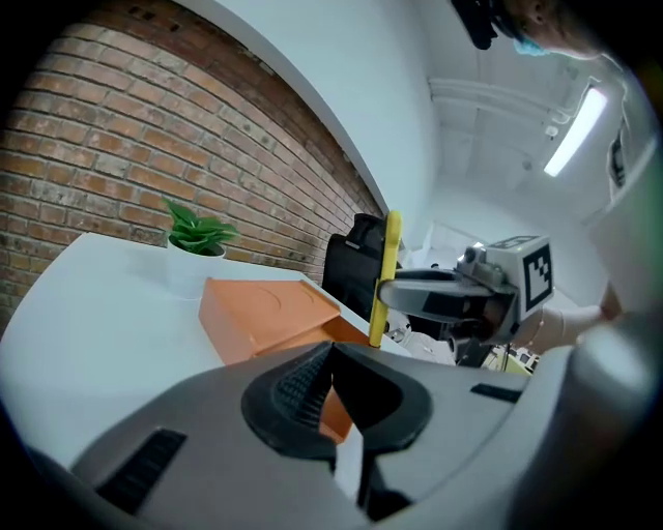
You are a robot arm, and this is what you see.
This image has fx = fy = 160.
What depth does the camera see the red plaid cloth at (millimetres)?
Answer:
No red plaid cloth in view, so I can't say.
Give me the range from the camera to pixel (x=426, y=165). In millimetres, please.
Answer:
From the viewpoint of this photo, pixel (x=426, y=165) is 1566 mm away.
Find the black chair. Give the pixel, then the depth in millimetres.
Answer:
(x=357, y=273), 741 mm
